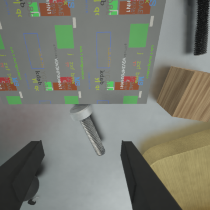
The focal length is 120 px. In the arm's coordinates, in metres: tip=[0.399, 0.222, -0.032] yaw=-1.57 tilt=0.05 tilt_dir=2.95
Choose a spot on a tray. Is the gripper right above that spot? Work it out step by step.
Tray: at (199, 168)
Where the gripper would land: (87, 113)
Offset right in the picture: about 0.203 m
Offset up in the picture: about -0.133 m
Picture right, in the arm's axes = (cos(yaw), sin(yaw)) = (cos(-1.57), sin(-1.57)) = (0.001, -1.000)
Picture up, in the arm's axes = (-sin(yaw), cos(yaw)) = (1.000, 0.001)
Move = offset right * picture right + offset up * picture up = 0.203 * (0.001, -1.000) + (-0.133) * (1.000, 0.001) = (-0.133, -0.203) m
Target = tip + move = (0.399, 0.222) + (-0.133, -0.203) = (0.266, 0.019) m
Distance to move = sqrt((-0.133)^2 + (-0.203)^2) = 0.243 m
Lined up (within 0.02 m)? 0.243 >= 0.02, so no
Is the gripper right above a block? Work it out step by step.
Block: at (193, 93)
Where the gripper would land: (87, 113)
Offset right in the picture: about 0.110 m
Offset up in the picture: about 0.031 m
Picture right, in the arm's axes = (cos(yaw), sin(yaw)) = (cos(-1.57), sin(-1.57)) = (0.001, -1.000)
Picture up, in the arm's axes = (-sin(yaw), cos(yaw)) = (1.000, 0.001)
Move = offset right * picture right + offset up * picture up = 0.110 * (0.001, -1.000) + 0.031 * (1.000, 0.001) = (0.031, -0.110) m
Target = tip + move = (0.399, 0.222) + (0.031, -0.110) = (0.430, 0.112) m
Distance to move = sqrt(0.031^2 + (-0.110)^2) = 0.114 m
Lined up (within 0.02 m)? 0.114 >= 0.02, so no
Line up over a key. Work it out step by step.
Key: at (33, 201)
Where the gripper would land: (87, 113)
Offset right in the picture: about -0.144 m
Offset up in the picture: about -0.256 m
Picture right, in the arm's axes = (cos(yaw), sin(yaw)) = (cos(-1.57), sin(-1.57)) = (0.001, -1.000)
Picture up, in the arm's axes = (-sin(yaw), cos(yaw)) = (1.000, 0.001)
Move = offset right * picture right + offset up * picture up = -0.144 * (0.001, -1.000) + (-0.256) * (1.000, 0.001) = (-0.256, 0.144) m
Target = tip + move = (0.399, 0.222) + (-0.256, 0.144) = (0.143, 0.366) m
Distance to move = sqrt((-0.256)^2 + 0.144^2) = 0.294 m
Lined up before the move (within 0.02 m)? 0.294 >= 0.02, so no
